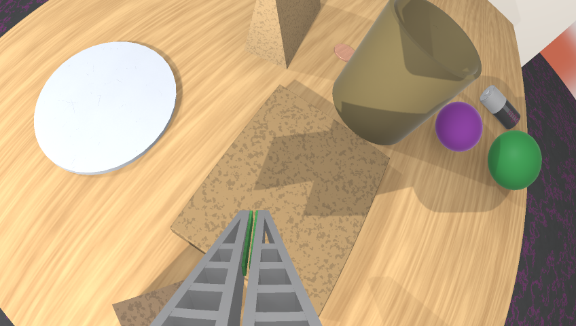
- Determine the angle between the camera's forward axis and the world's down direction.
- about 28°
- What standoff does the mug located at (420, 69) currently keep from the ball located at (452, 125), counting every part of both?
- about 0.7 in
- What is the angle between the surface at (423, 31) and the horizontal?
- about 90°
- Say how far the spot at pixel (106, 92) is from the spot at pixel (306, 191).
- about 5.7 in
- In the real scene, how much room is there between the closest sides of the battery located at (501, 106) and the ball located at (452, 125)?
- about 3.1 in
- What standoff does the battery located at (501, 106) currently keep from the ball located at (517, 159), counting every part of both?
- about 1.8 in
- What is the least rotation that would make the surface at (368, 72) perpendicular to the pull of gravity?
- about 90°
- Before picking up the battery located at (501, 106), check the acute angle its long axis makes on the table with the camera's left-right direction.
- about 35°
